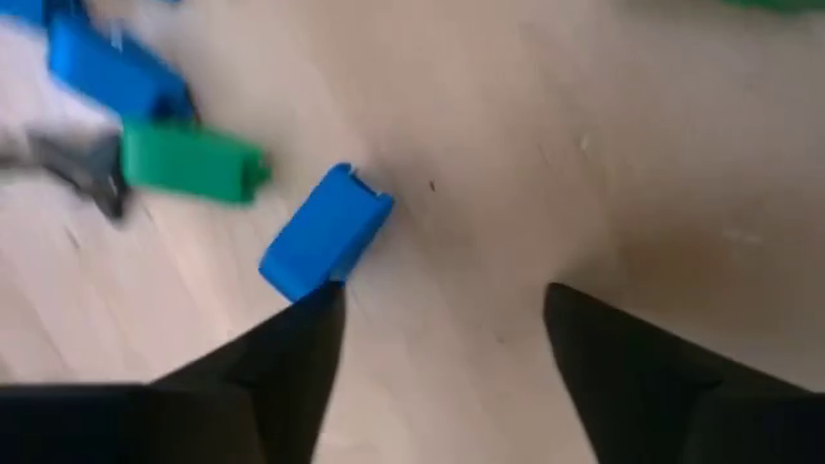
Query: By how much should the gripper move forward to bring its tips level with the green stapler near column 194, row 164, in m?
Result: 0.018 m
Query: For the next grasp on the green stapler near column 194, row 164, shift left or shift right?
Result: left
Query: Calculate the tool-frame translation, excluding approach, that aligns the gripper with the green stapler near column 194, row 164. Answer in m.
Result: 0.071 m to the left, then 0.033 m up
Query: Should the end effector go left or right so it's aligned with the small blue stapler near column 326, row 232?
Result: left
